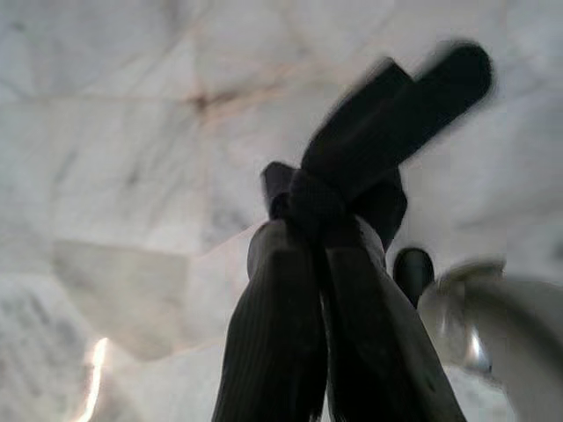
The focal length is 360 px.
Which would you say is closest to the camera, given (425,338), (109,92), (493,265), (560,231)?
(425,338)

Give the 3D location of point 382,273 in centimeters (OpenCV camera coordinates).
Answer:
(1.8, 1.2, 6.6)

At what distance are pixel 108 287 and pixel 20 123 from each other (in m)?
0.463

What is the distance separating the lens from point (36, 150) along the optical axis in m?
0.863

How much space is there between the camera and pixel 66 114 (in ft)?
2.769

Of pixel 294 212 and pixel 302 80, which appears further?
pixel 302 80

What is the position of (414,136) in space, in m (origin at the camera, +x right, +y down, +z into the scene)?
(0.030, -0.016, 0.080)

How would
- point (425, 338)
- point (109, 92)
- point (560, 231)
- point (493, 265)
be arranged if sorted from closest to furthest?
point (425, 338) → point (493, 265) → point (560, 231) → point (109, 92)

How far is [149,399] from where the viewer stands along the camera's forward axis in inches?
33.58

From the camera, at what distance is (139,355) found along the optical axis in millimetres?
845

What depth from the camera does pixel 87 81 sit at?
2.719 feet

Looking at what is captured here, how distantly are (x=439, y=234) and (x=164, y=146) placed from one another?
575 mm

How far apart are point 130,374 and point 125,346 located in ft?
0.231

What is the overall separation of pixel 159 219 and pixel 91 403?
53.0 cm

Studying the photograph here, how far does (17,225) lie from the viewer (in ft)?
2.899

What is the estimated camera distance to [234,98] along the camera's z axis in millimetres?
682

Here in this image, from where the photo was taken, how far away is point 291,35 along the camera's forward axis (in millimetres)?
640

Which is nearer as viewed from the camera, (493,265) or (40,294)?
(493,265)

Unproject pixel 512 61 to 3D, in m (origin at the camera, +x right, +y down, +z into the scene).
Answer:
(0.372, -0.241, 0.569)

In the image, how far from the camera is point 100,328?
859 millimetres

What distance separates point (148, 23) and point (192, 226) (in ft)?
1.518

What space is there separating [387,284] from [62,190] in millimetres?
964

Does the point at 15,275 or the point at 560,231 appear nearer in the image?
the point at 560,231
